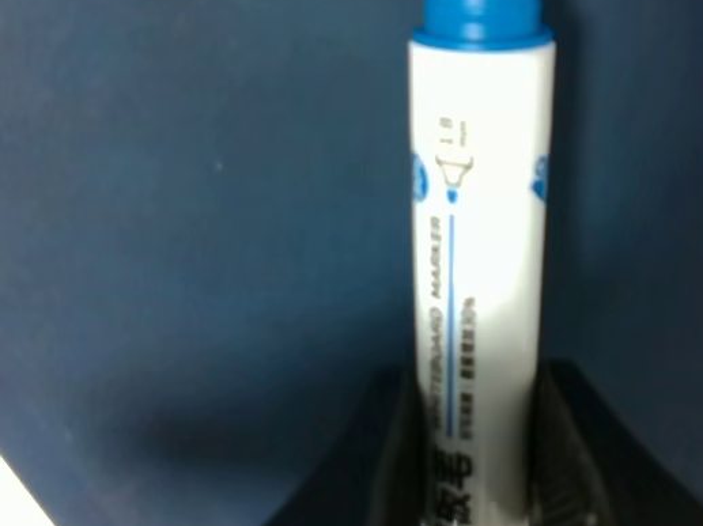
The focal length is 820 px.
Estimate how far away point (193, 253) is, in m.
0.124
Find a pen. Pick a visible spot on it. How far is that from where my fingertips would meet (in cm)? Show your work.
Where the fingertips would meet: at (464, 424), depth ≈ 12.4 cm
Pen: at (477, 231), depth ≈ 9.5 cm
Forward = object depth − fingertip depth = 9.5 − 12.4 = -2.9 cm
Right of the fingertips ≈ 0.1 cm
Down from the fingertips ≈ -2.9 cm
Straight-line distance = √(forward² + right² + down²) = √((-2.9)² + 0.1² + (-2.9)²) = 4.1 cm
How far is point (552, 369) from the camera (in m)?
0.107
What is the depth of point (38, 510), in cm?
14.2
